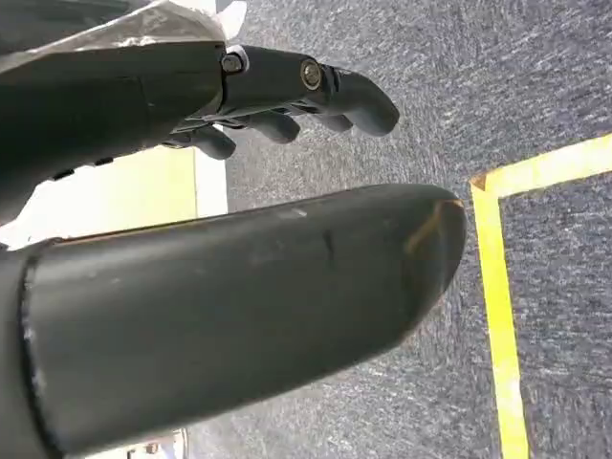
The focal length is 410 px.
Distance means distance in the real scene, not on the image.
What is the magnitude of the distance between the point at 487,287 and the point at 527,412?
16.3 cm

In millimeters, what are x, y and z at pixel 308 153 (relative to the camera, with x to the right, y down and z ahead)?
(3, -180, 974)

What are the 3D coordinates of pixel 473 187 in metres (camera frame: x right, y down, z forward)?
(0.234, -0.058, 0.594)

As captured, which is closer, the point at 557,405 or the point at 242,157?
the point at 557,405

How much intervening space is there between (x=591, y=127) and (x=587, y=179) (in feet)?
0.18

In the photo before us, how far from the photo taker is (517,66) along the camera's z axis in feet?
1.75

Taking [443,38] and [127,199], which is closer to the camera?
[443,38]

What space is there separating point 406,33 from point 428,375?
561mm

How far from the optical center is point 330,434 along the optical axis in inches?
35.96

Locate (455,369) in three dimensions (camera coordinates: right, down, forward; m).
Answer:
(0.223, 0.210, 0.629)

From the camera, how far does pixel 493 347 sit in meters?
0.57

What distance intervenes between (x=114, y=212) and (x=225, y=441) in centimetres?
94.5

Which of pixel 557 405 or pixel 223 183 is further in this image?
pixel 223 183

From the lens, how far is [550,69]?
1.636ft

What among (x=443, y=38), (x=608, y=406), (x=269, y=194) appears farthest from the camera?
(x=269, y=194)

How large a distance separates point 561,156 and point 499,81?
0.432 ft

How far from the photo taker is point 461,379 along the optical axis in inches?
24.43

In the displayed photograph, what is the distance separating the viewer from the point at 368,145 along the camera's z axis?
0.79 m

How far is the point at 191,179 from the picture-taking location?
1.38 meters

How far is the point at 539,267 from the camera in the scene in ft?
1.70

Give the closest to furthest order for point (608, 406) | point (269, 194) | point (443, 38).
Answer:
point (608, 406), point (443, 38), point (269, 194)

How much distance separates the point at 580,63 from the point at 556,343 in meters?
0.32

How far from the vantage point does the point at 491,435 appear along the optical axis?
1.906 ft
